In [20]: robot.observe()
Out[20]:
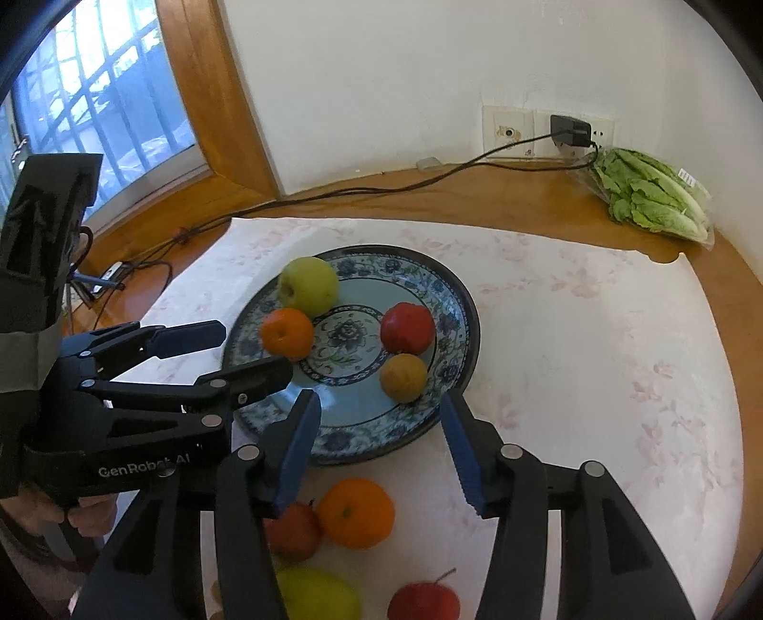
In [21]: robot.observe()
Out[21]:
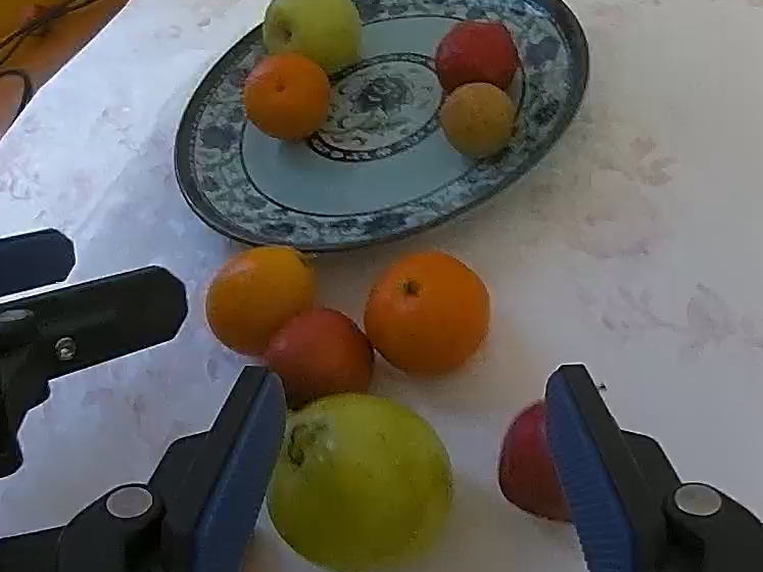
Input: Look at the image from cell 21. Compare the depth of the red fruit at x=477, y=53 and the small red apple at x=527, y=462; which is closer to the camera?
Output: small red apple
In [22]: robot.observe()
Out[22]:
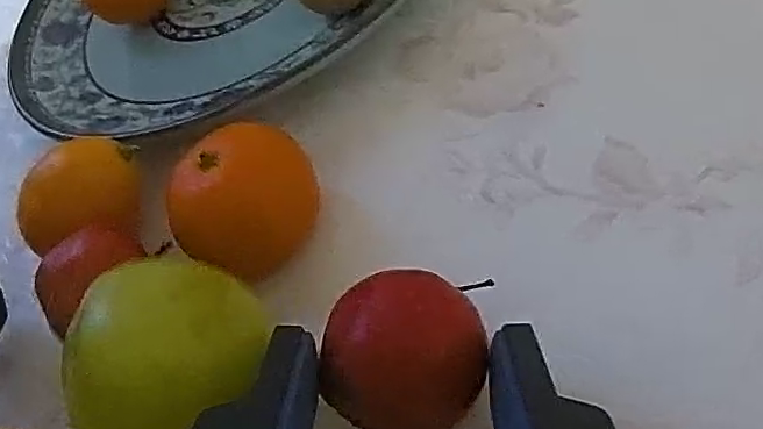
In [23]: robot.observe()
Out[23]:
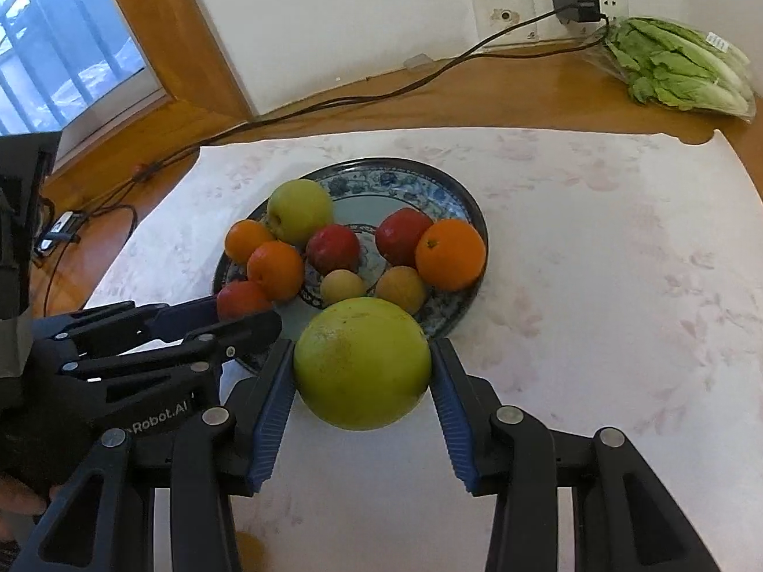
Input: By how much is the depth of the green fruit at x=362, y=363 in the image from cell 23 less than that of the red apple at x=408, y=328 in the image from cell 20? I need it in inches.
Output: 2.7
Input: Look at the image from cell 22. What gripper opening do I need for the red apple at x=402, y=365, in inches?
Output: 1.1
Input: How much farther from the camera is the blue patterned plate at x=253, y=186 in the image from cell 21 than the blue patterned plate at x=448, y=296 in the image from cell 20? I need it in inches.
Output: 1.9
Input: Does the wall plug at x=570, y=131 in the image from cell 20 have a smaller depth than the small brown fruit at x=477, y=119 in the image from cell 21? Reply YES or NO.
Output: NO
